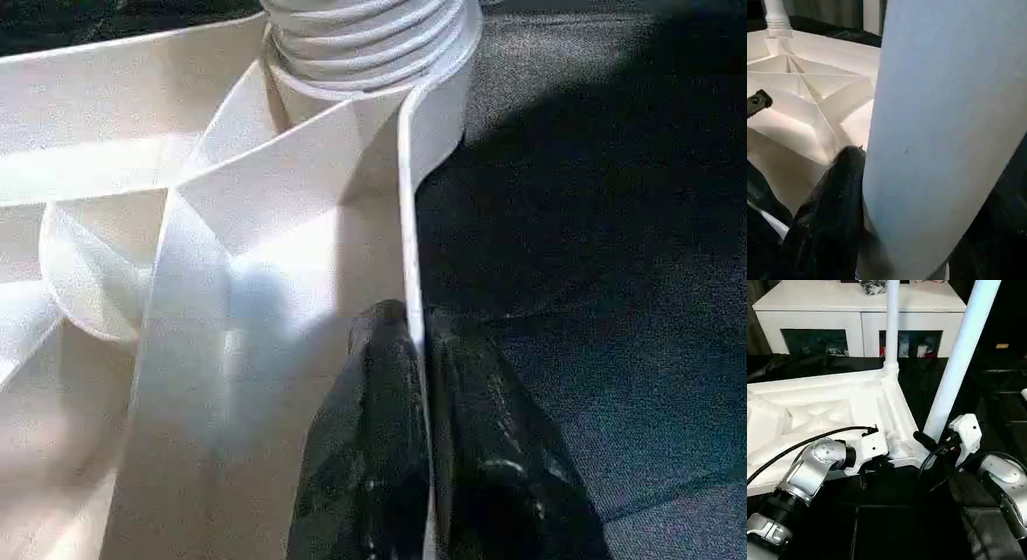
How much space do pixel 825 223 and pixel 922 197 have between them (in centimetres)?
2.6

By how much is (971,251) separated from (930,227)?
0.058 feet

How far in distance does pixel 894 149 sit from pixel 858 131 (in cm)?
27.8

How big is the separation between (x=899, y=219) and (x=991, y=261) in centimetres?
2.9

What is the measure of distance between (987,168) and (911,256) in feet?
0.125

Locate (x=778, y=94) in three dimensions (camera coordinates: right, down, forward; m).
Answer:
(-0.175, -0.073, 0.375)

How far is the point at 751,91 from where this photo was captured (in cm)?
40.5

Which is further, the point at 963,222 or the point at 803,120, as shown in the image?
the point at 803,120

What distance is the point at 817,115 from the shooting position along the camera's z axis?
348 millimetres

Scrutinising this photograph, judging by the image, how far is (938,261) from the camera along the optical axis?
0.078 metres

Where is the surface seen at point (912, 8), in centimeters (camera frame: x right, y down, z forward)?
(0.5, -2.7, 4.6)

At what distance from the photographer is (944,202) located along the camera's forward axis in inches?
2.49

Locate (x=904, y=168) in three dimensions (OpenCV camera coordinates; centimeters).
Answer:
(0.5, 0.8, 6.1)

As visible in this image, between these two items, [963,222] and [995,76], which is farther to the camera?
[963,222]

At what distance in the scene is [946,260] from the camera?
81mm

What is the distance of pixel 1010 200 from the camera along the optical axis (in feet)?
0.225

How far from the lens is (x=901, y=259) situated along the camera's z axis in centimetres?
7.6

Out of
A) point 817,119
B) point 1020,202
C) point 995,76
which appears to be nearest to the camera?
point 995,76

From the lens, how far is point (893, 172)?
0.063 metres

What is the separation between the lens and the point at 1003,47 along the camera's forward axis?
0.044 metres

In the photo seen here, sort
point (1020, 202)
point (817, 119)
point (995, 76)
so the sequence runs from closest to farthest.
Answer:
1. point (995, 76)
2. point (1020, 202)
3. point (817, 119)

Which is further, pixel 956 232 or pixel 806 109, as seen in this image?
pixel 806 109
